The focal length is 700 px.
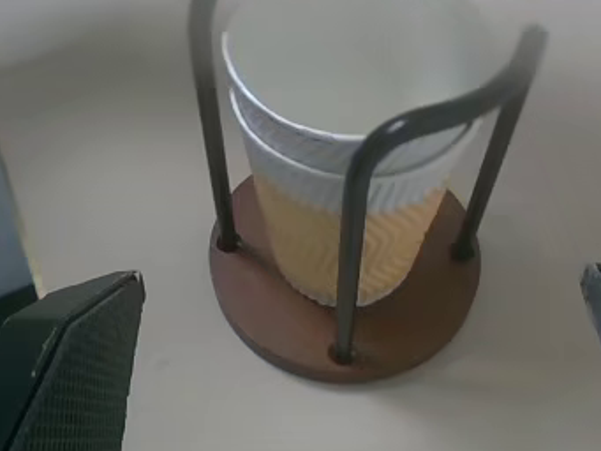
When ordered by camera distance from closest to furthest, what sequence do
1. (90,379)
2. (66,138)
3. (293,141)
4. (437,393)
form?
(90,379)
(293,141)
(437,393)
(66,138)

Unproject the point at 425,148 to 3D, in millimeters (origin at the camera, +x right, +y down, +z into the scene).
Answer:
(32, -20, 179)

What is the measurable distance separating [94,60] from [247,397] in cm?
19.3

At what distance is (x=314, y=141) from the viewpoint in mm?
174

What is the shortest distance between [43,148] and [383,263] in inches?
6.80

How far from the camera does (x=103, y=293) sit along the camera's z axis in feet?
0.293

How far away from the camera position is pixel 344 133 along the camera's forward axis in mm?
171

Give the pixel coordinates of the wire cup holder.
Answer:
(346, 307)

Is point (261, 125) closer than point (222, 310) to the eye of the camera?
Yes

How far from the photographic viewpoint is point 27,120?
1.064 feet

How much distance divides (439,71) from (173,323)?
0.141m

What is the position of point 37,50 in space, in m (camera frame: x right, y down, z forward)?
(-0.132, -0.088, 0.351)

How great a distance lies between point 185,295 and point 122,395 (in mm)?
181

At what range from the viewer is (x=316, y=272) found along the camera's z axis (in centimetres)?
23.7

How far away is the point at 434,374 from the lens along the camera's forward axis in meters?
0.253

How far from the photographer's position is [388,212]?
199 mm

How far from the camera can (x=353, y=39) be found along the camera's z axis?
0.185 m

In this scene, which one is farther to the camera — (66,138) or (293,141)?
(66,138)
